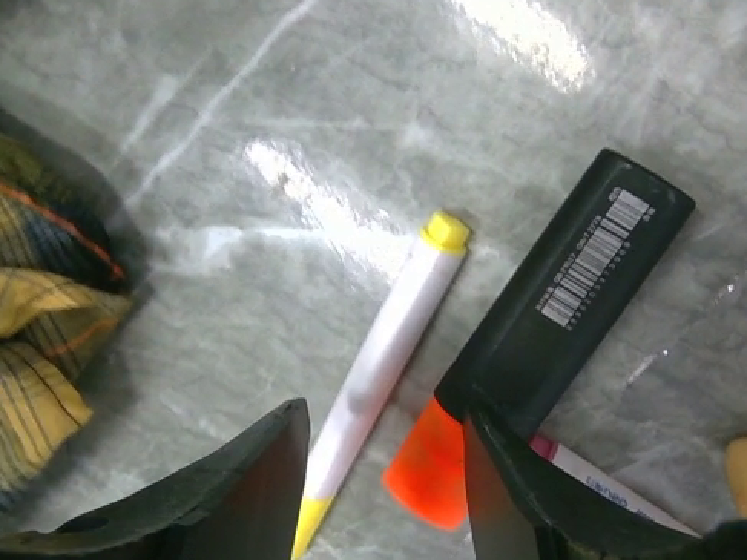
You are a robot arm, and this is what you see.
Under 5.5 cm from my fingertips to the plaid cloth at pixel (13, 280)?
No.
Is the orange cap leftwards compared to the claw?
No.
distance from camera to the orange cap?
16.2 cm.
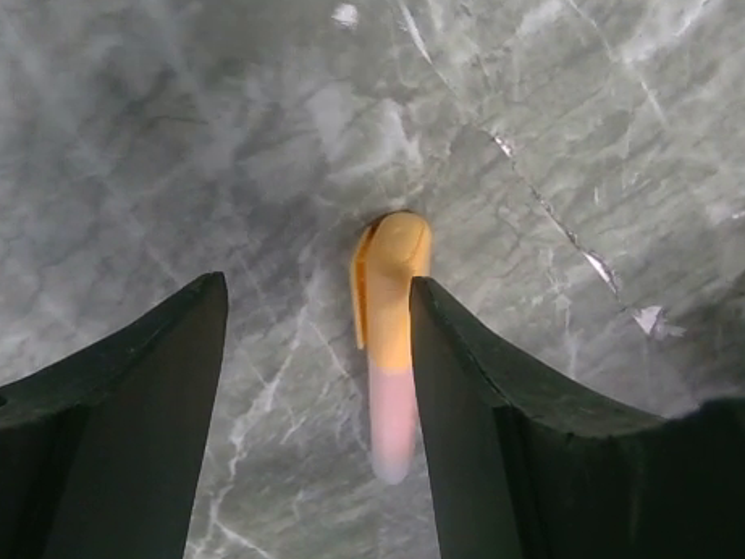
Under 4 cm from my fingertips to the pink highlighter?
Yes.
